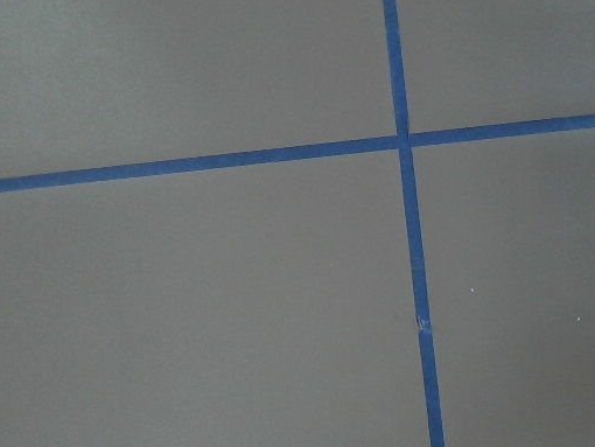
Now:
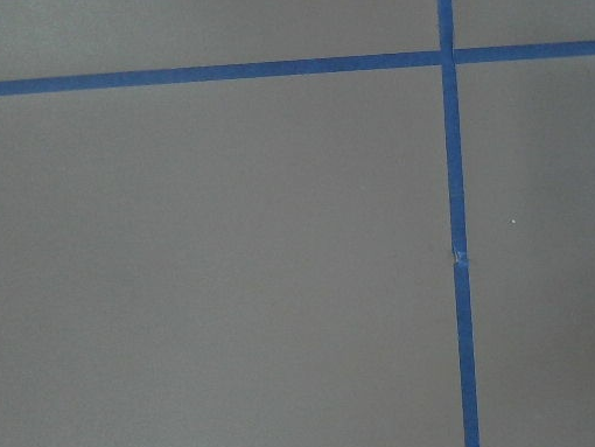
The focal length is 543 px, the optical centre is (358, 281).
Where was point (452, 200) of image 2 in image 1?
[414, 272]
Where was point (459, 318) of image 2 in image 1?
[425, 382]
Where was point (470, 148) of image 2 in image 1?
[429, 224]
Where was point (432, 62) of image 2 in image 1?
[390, 146]
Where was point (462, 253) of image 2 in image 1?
[426, 322]
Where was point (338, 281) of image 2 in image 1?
[312, 352]
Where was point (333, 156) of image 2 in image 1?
[302, 237]
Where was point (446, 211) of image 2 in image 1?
[409, 283]
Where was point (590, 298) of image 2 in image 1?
[548, 359]
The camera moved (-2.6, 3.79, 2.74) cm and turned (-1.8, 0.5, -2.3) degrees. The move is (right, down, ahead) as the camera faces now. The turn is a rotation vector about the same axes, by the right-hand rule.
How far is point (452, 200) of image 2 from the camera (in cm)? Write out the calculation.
Same point in image 1: (414, 272)
Lens distortion: small
Without the rotation = (414, 272) rotated by (1.8, -0.5, 2.3) degrees = (410, 257)
Disparity in y = 257 − 200 = 57 px
Pixels from centre = 257 − 281 = -24 px
Depth = (focal length × move down − pixels from centre × move ahead) / disparity = (543 × 3.79 − (-24) × 2.74) / 57 = (2057.97 − (-65.76)) / 57 = 2123.73 / 57 = 37.3 cm
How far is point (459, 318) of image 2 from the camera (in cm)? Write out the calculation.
Same point in image 1: (425, 382)
Lens distortion: small
Without the rotation = (425, 382) rotated by (1.8, -0.5, 2.3) degrees = (416, 367)
Disparity in y = 367 − 318 = 49 px
Pixels from centre = 367 − 281 = 86 px
Depth = (focal length × move down − pixels from centre × move ahead) / disparity = (543 × 3.79 − 86 × 2.74) / 49 = (2057.97 − 235.64) / 49 = 1822.33 / 49 = 37.2 cm
